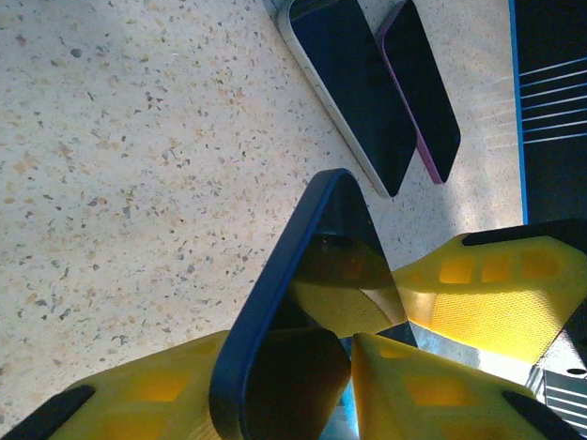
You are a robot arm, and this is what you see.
the spot at pixel column 71, row 174 distance to camera = 12.3 cm
sensor-to-spot at pixel column 234, row 103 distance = 17.2 cm
the blue-rimmed slab at column 301, row 275 camera distance = 7.7 cm
lens-to-spot at pixel column 44, row 115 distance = 11.7 cm
